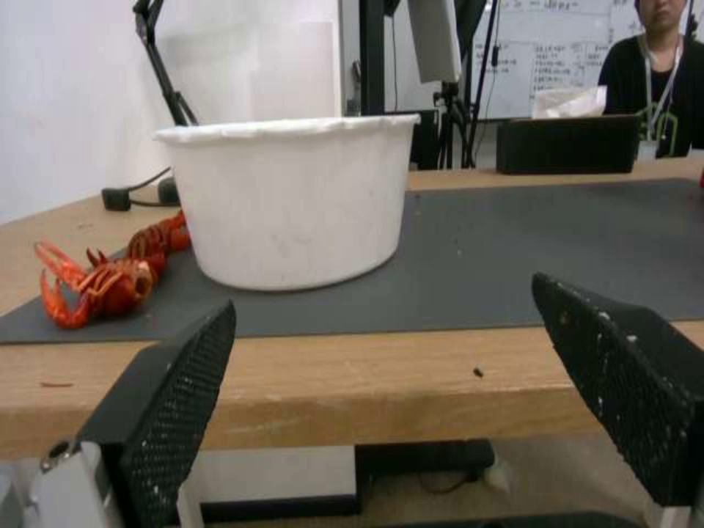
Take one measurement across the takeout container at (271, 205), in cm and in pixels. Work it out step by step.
Physical span ≈ 17.1 cm
Opposite edges: (184, 210), (403, 198)
Apparent span = √((403 − 184)² + (210 − 198)²) = 219 px
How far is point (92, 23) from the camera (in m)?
0.725
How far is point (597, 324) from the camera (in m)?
0.089
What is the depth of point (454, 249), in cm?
32.6
